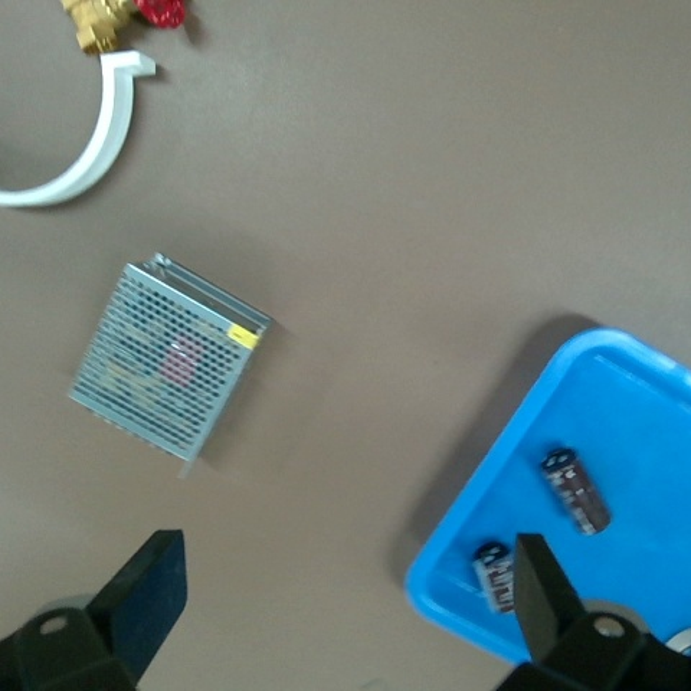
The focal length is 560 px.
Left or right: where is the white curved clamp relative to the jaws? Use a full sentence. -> With the gripper as reference, the white curved clamp sits to the left.
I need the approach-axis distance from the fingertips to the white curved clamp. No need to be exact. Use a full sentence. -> The along-axis distance from the fingertips to the white curved clamp works out to 21 centimetres.
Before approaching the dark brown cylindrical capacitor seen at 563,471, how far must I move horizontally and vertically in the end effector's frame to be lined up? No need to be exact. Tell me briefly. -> Move 14 centimetres to the right and 4 centimetres down.
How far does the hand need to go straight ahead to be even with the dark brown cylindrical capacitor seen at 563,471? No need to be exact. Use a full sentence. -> Counting only the direction the gripper points, the dark brown cylindrical capacitor seen at 563,471 is ahead of the jaw tips by 23 centimetres.
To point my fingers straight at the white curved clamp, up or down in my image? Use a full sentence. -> In the camera picture, the vertical way to aim at the white curved clamp is up.
